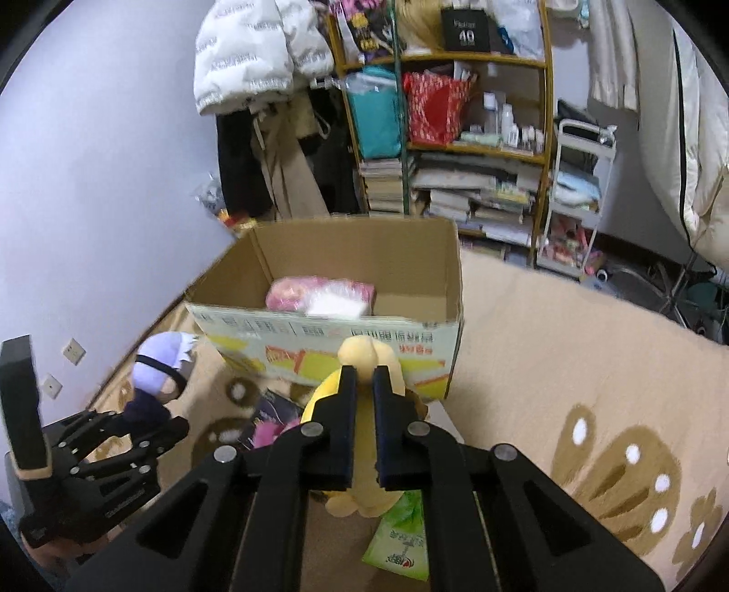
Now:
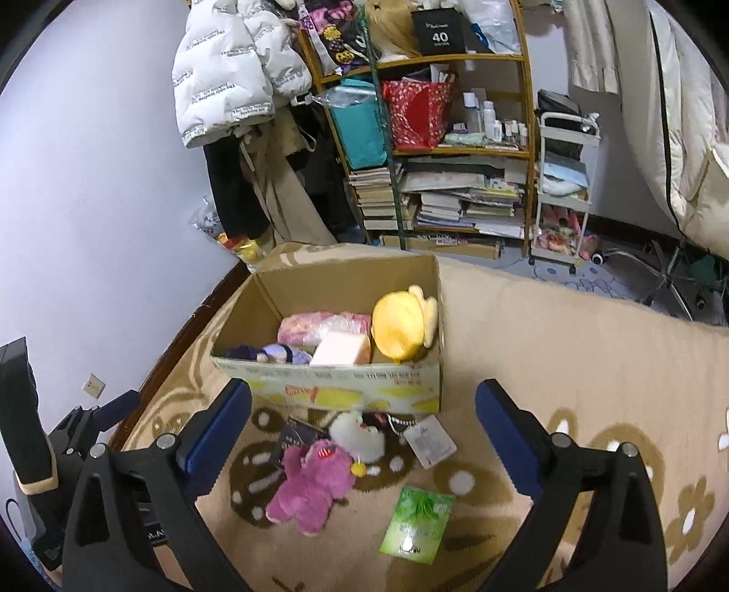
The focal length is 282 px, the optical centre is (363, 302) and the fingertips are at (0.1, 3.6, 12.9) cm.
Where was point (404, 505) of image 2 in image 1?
[397, 506]
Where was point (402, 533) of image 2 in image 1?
[392, 541]
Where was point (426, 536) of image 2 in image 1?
[422, 546]
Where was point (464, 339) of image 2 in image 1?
[473, 325]
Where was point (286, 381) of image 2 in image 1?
[267, 339]
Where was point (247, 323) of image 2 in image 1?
[233, 279]
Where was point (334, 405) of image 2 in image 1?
[321, 377]
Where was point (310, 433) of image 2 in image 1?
[289, 410]
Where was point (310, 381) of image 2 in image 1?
[296, 341]
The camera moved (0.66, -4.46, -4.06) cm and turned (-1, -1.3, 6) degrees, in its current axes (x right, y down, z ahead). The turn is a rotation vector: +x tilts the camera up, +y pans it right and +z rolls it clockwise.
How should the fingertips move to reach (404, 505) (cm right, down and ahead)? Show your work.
Same point in image 1: (397, 506)
Lens distortion: large, but it mostly cancels out here
With the camera's turn undone = (397, 506) rotated by (1, 1.3, -6) degrees = (424, 494)
Disparity in x = 424 - 404 = 20 px
Pixels from centre = 424 - 363 = 61 px
Depth = (focal length × move right - pixels from centre × move ahead) / disparity = (282 × 0.66 - 61 × (-4.06)) / 20 = (186.12 - (-247.66)) / 20 = 433.78 / 20 = 21.7 cm
Right of the camera ≈ 3.9 cm
Down from the camera ≈ 19.5 cm
From the fingertips = (right, down, depth) - fingertips = (3.9, 19.5, 21.7) - (0.1, 3.6, 12.9) = (3.8, 15.9, 8.8) cm
Between the fingers? no
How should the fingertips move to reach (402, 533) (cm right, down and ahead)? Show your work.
Same point in image 1: (392, 541)
Lens distortion: too large to triangulate
Depth ≈ 19.2 cm
Right of the camera ≈ 3.5 cm
Down from the camera ≈ 21.3 cm
From the fingertips = (right, down, depth) - fingertips = (3.5, 21.3, 19.2) - (0.1, 3.6, 12.9) = (3.4, 17.7, 6.3) cm
Between the fingers? no
